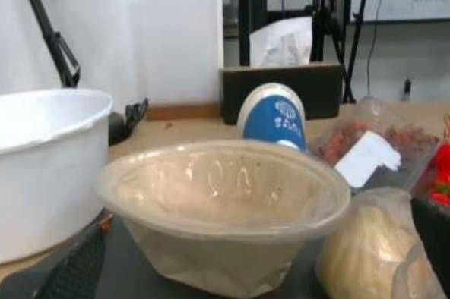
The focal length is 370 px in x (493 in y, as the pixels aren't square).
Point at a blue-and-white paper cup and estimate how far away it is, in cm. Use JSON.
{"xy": [271, 112], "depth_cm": 42.5}
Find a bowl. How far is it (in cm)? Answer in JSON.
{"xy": [221, 212], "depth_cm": 34.0}
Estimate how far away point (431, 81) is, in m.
2.792
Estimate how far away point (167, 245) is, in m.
0.255
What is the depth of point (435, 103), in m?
0.753
